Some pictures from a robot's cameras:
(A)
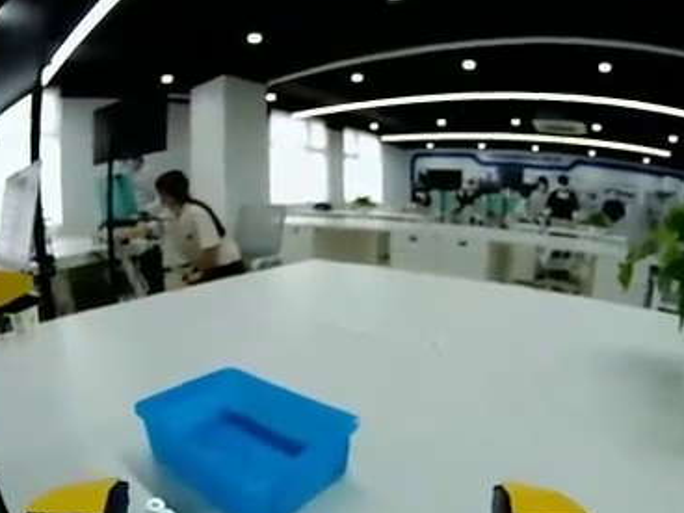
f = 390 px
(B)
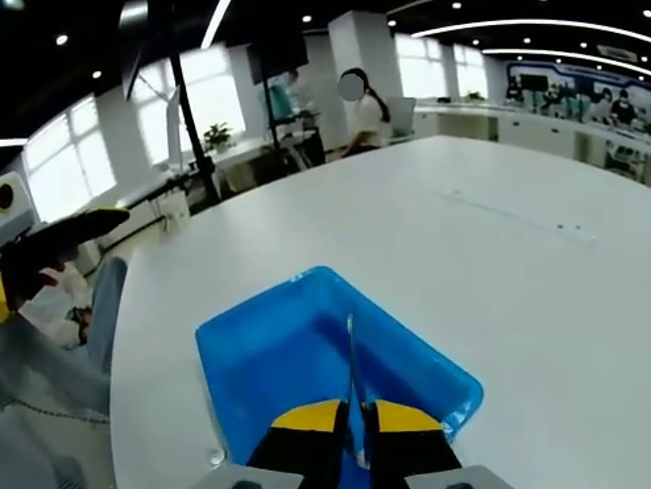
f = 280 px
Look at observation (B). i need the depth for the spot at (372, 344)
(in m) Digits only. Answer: 0.19
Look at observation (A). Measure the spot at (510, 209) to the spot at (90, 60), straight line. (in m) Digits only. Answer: 5.44
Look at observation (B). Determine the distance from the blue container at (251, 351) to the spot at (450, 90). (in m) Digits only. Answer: 6.57
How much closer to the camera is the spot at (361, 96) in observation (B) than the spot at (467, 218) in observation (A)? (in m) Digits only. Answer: 3.51
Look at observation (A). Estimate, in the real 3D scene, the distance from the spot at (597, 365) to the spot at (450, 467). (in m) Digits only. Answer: 0.37
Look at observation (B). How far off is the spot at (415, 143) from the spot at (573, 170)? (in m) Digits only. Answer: 0.58
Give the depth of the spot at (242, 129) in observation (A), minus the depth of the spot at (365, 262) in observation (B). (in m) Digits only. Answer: 3.80
